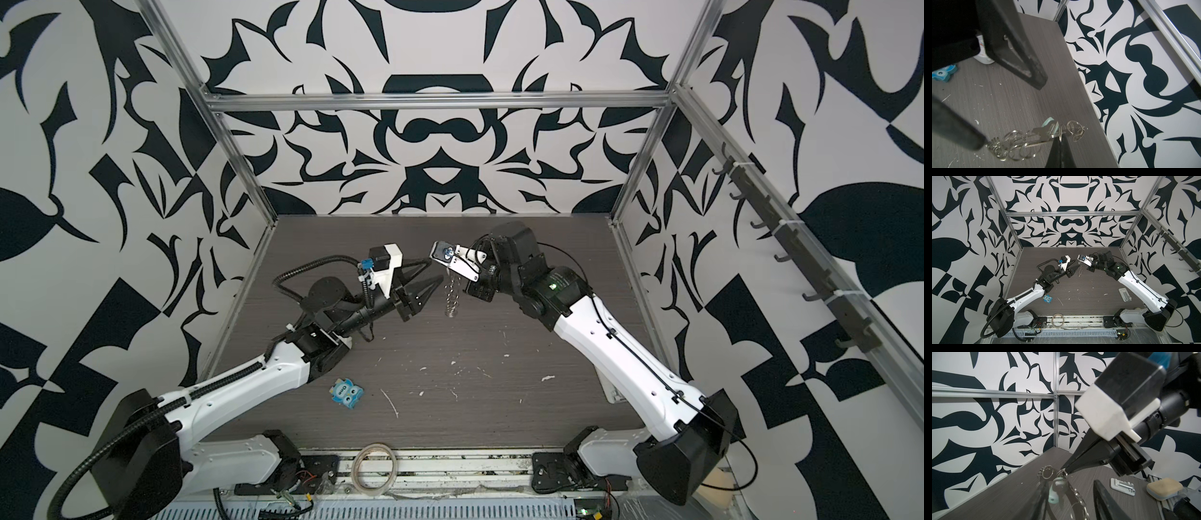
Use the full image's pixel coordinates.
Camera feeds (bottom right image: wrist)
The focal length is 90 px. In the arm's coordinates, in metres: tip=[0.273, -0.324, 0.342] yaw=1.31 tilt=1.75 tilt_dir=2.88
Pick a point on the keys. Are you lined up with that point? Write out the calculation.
Keys: at (1059, 487)
Spot straight below the gripper: (1069, 486)
Gap right in the image ≈ -0.012 m
Gap up in the image ≈ 0.039 m
Image right, in the arm's axes = (cos(yaw), sin(yaw)) = (cos(1.31), sin(1.31)) = (0.258, 0.966)
Image up, in the arm's axes = (-sin(yaw), cos(yaw)) = (-0.966, 0.258)
Move = gap right × image right + gap up × image up = -0.012 × (0.258, 0.966) + 0.039 × (-0.966, 0.258) = (-0.041, -0.002) m
Target = tip + move = (0.273, -0.324) + (-0.041, -0.002) = (0.232, -0.326) m
Distance to move = √((-0.041)² + (-0.002)²) = 0.041 m
Lined up (within 0.02 m)? 0.041 ≥ 0.02, so no
